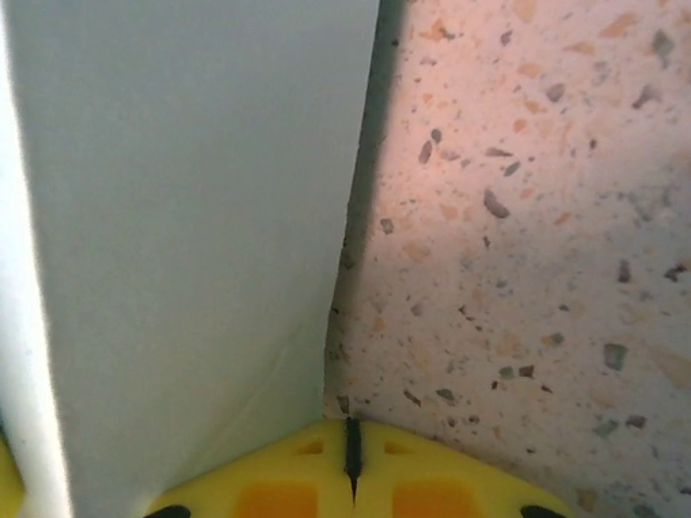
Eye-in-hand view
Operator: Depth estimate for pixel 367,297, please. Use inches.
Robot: 3.3 in
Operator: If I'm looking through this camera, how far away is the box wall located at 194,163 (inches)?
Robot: 2.1 in
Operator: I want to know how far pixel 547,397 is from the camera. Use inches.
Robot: 2.7 in
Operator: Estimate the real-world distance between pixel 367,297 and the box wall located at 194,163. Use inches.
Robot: 1.5 in
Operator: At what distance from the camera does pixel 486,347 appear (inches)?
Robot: 2.9 in
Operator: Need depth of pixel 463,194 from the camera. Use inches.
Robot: 2.7 in
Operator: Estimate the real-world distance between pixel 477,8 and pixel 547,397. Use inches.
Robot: 1.9 in
